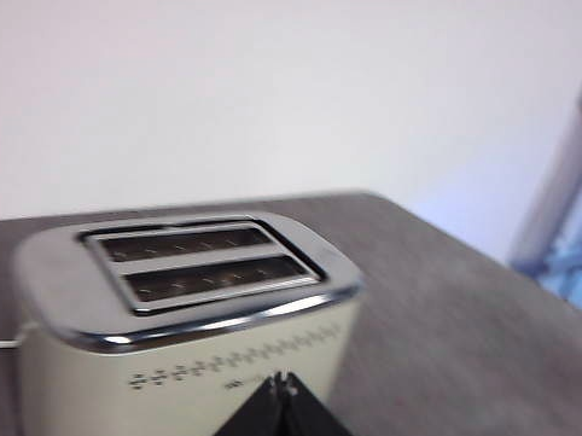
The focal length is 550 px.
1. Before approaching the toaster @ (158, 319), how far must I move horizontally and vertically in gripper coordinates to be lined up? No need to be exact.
8 centimetres left, 7 centimetres down
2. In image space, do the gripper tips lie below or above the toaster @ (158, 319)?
below
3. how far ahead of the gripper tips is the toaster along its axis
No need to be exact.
19 centimetres
